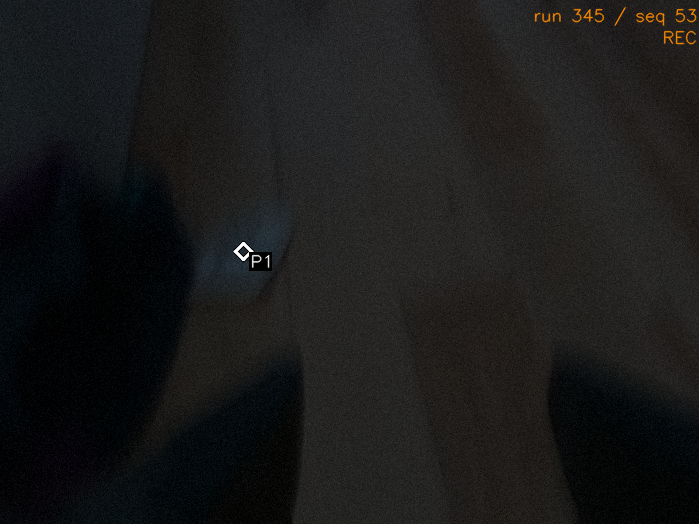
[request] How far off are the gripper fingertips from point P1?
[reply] 7.2 inches
